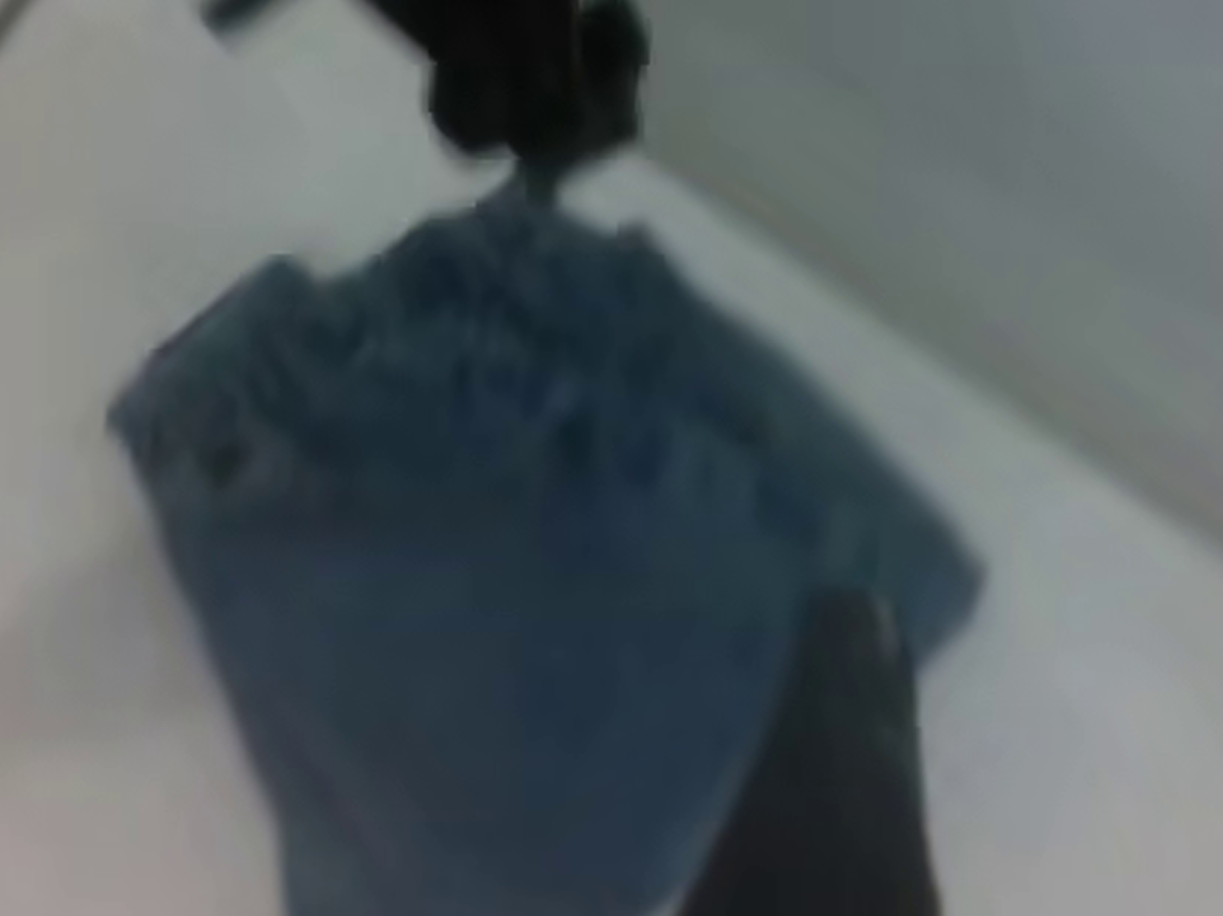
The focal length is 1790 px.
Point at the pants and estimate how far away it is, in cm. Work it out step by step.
Position in the image: (477, 595)
Opposite edges: (257, 770), (736, 322)
Size in the image = √((736 − 257)² + (770 − 322)²) = 656 px
Physical size ≈ 22.7 cm
Distance = focal length × physical size / size in the image = 1790 × 22.7 / 656 = 61.9 cm
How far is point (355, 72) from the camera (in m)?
0.733
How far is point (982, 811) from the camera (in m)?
0.608
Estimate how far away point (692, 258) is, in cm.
73.2
